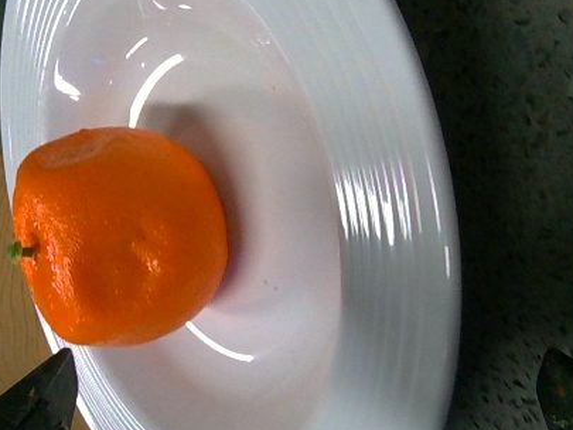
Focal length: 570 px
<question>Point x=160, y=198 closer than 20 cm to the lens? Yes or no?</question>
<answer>Yes.</answer>
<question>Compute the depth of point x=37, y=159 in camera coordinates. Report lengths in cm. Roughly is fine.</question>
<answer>16 cm or so.</answer>
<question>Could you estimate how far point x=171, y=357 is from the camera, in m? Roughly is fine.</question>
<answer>It's roughly 0.21 m from the lens.</answer>
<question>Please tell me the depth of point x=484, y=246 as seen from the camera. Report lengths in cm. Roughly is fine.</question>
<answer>Estimated at 13 cm.</answer>
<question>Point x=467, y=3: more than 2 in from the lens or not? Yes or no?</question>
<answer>Yes.</answer>
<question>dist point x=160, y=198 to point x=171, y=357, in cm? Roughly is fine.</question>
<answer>About 8 cm, straight-line.</answer>
